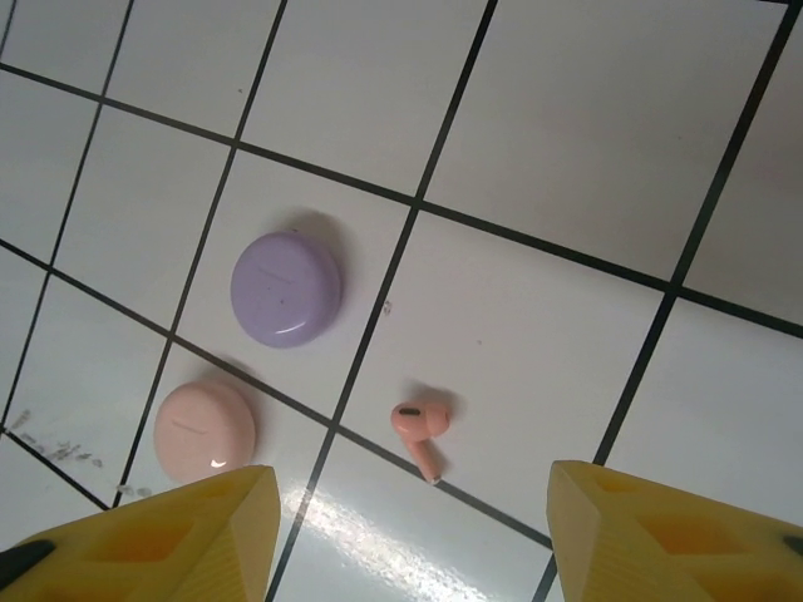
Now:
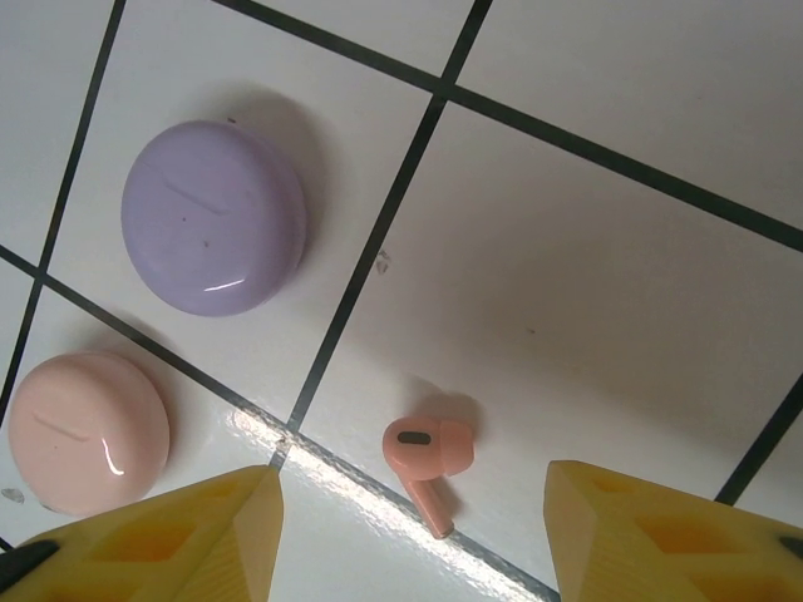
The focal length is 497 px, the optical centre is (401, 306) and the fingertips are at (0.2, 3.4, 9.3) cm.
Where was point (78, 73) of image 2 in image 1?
[199, 209]
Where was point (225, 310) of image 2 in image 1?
[292, 343]
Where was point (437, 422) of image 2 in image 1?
[425, 403]
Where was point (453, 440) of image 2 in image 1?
[434, 412]
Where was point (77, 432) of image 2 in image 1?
[199, 428]
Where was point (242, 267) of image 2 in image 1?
[304, 315]
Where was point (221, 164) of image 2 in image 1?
[290, 256]
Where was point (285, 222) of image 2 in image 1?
[327, 286]
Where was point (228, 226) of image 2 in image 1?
[295, 290]
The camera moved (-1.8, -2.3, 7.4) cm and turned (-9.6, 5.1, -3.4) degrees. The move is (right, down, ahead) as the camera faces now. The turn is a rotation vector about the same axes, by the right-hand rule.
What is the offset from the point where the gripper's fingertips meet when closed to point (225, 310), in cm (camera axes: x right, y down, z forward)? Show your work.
In image 1: (292, 343)
Lens distortion: small
With the camera's turn undone = (292, 343) rotated by (9.6, -5.1, 3.4) degrees = (245, 251)
Shift in y = 251 - 310 = -59 px
Pixels from centre = 251 - 306 = -55 px
Depth = (focal length * move down - pixels from centre * move ahead) / shift = (497 * (-2.3) - (-55) * 7.4) / (-59) = (-1143.1 - (-407)) / (-59) = -736.1 / (-59) = 12.5 cm
Right of the camera = (x - centre x) * depth / focal length = (225 - 401) * 12.5 / 497 = -4.4 cm
Down from the camera = (y - centre y) * depth / focal length = (310 - 306) * 12.5 / 497 = 0.1 cm
From the fingertips = (right, down, depth) - fingertips = (-4.4, 0.1, 12.5) - (0.2, 3.4, 9.3) = (-4.6, -3.3, 3.2) cm
Between the fingers? no
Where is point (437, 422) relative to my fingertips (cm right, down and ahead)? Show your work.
In image 1: (425, 403)
Lens distortion: small
With the camera's turn undone = (425, 403) rotated by (9.6, -5.1, 3.4) degrees = (377, 318)
Shift in y = 318 - 422 = -104 px
Pixels from centre = 318 - 306 = 12 px
Depth = (focal length * move down - pixels from centre * move ahead) / shift = (497 * (-2.3) - 12 * 7.4) / (-104) = (-1143.1 - 88.8) / (-104) = -1231.9 / (-104) = 11.8 cm
Right of the camera = (x - centre x) * depth / focal length = (437 - 401) * 11.8 / 497 = 0.9 cm
Down from the camera = (y - centre y) * depth / focal length = (422 - 306) * 11.8 / 497 = 2.8 cm
From the fingertips = (right, down, depth) - fingertips = (0.9, 2.8, 11.8) - (0.2, 3.4, 9.3) = (0.7, -0.6, 2.5) cm
Between the fingers? no
